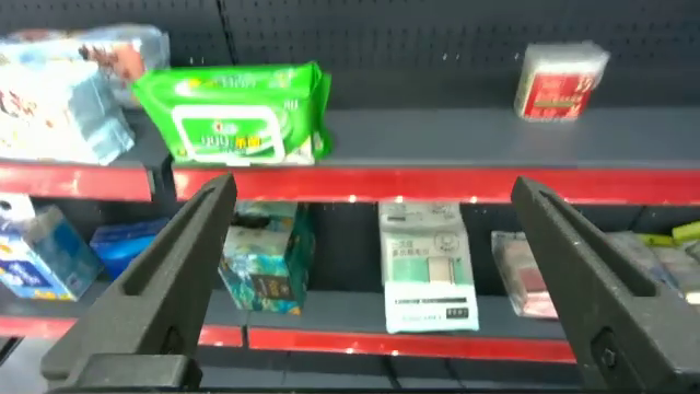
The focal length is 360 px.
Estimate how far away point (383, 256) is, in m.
0.744
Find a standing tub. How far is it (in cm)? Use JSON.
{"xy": [560, 82], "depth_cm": 45.0}
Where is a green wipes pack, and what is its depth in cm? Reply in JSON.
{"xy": [235, 115], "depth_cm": 37.9}
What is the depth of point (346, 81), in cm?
62.6
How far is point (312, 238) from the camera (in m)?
0.822
